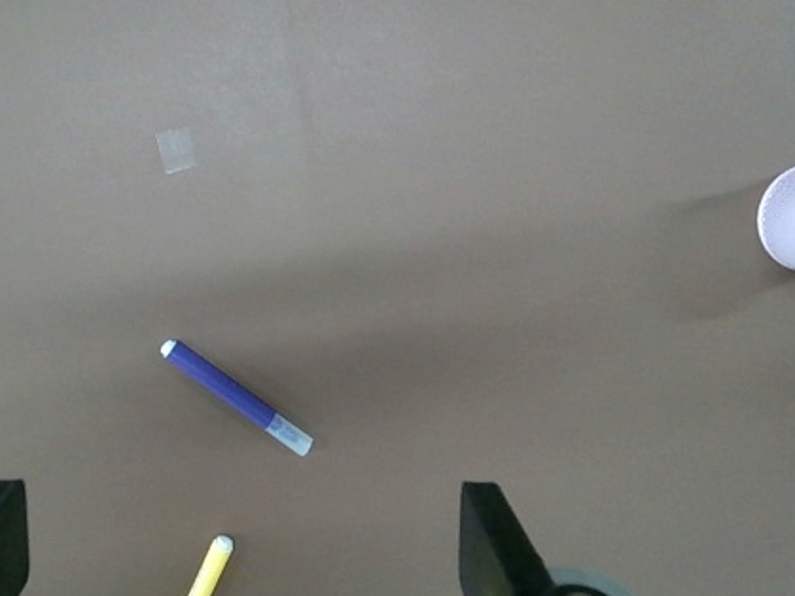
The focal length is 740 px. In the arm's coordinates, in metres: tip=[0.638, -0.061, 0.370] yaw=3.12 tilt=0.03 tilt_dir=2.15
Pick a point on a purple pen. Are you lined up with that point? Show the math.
Purple pen: pixel (233, 398)
Where the gripper would land: (270, 250)
Offset right in the picture ≈ -0.029 m
Offset up in the picture ≈ -0.108 m
Picture right, in the arm's axes = (cos(yaw), sin(yaw)) = (cos(3.12), sin(3.12)) = (-1.000, 0.022)
Picture up, in the arm's axes = (-sin(yaw), cos(yaw)) = (-0.022, -1.000)
Move = offset right × picture right + offset up × picture up = -0.029 × (-1.000, 0.022) + (-0.108) × (-0.022, -1.000) = (0.031, 0.107) m
Goal = tip + move = (0.638, -0.061) + (0.031, 0.107) = (0.669, 0.046) m
Distance to move = √(0.031² + 0.107²) = 0.111 m
Lined up (within 0.02 m)? 0.111 ≥ 0.02, so no
